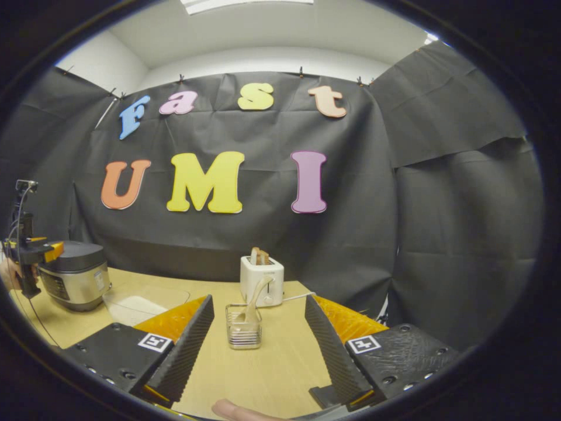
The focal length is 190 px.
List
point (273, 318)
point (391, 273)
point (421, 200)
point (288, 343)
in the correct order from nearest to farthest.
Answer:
point (288, 343) < point (273, 318) < point (421, 200) < point (391, 273)

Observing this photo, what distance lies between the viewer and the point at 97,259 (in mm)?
324

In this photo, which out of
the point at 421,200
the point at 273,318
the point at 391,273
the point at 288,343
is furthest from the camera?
the point at 391,273

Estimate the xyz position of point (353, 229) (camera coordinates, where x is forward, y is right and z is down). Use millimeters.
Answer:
(786, 316, 85)

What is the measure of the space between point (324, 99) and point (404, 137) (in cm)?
46.1

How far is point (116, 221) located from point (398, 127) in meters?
1.471

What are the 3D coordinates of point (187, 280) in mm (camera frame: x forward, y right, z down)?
(702, -392, 337)

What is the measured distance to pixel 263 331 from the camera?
0.382 meters

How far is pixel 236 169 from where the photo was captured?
2.595ft

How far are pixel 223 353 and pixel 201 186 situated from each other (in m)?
0.709

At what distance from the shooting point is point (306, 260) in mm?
794

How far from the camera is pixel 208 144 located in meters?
0.804

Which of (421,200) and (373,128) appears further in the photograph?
(373,128)

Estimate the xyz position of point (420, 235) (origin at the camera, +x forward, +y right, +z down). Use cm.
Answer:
(63.6, 58.5, 9.6)

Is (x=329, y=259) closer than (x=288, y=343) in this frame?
No

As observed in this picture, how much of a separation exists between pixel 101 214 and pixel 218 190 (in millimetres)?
668

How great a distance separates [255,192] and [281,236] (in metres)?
0.232

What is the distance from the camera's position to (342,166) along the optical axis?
0.813m

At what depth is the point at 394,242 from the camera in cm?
75.3

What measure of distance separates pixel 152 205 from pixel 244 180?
1.453 feet

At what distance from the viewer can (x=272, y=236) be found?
2.529 ft

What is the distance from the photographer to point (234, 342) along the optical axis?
11.66 inches

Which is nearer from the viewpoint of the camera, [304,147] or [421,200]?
[421,200]
